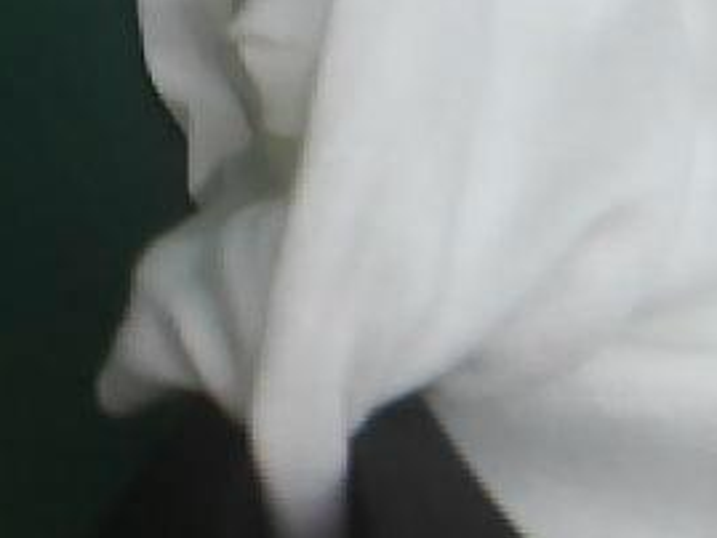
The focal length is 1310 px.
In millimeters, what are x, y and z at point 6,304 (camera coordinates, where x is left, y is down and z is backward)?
(69, 7, -258)

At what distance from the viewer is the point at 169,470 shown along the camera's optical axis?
0.313ft

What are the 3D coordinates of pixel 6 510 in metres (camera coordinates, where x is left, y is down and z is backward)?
(0.067, 0.046, -0.259)

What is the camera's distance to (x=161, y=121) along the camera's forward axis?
26.0 cm

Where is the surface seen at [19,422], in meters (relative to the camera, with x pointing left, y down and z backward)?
(0.065, 0.029, -0.259)

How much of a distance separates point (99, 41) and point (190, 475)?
0.589 ft

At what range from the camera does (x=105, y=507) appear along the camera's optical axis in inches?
10.24

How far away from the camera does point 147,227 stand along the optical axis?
26.0cm

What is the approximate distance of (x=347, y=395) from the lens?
105 mm

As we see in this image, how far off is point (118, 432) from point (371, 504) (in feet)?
0.57

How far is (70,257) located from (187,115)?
1.42 inches

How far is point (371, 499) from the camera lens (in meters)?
0.09

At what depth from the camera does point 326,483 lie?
0.10 m

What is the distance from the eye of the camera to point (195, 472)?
0.10 m

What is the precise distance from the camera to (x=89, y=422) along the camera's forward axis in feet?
0.85

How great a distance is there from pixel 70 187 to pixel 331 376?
0.537 ft

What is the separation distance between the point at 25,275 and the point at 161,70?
0.05 m
